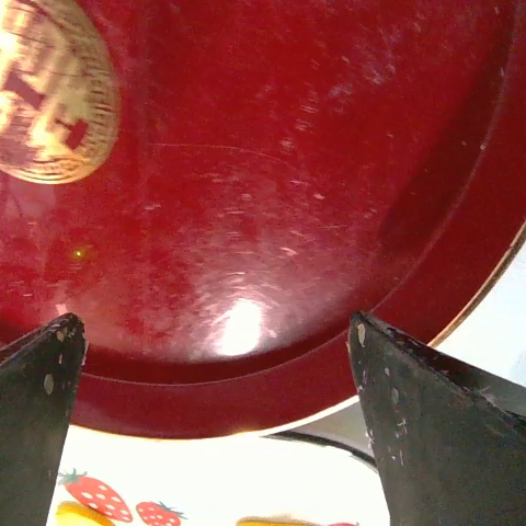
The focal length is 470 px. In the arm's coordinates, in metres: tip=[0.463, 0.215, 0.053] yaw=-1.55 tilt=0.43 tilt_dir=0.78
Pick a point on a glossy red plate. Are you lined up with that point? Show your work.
Glossy red plate: pixel (207, 172)
Spot straight below the gripper: (238, 271)
Error right in the picture: about -0.011 m
Error up in the picture: about 0.037 m
Picture right, in the arm's axes = (cos(yaw), sin(yaw)) = (cos(-1.55), sin(-1.55)) = (0.021, -1.000)
Picture up, in the arm's axes = (-sin(yaw), cos(yaw)) = (1.000, 0.021)
Move = error right * picture right + error up * picture up = -0.011 * (0.021, -1.000) + 0.037 * (1.000, 0.021) = (0.037, 0.012) m
New position = tip + move = (0.463, 0.215) + (0.037, 0.012) = (0.500, 0.227) m
Length of the move = sqrt(0.037^2 + 0.012^2) = 0.039 m
Lined up (within 0.02 m)? 0.039 >= 0.02, so no
